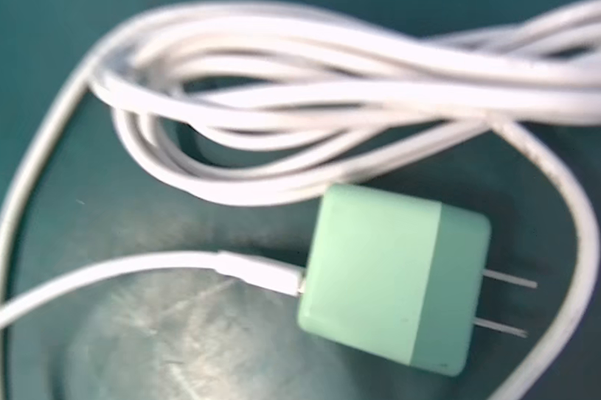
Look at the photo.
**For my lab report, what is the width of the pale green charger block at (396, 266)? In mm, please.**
Close to 45 mm.

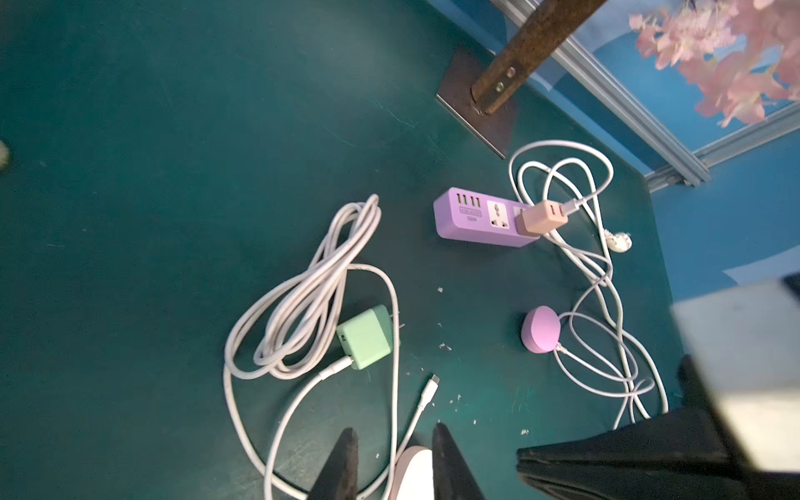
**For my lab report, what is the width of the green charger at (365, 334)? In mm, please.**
Close to 45 mm.

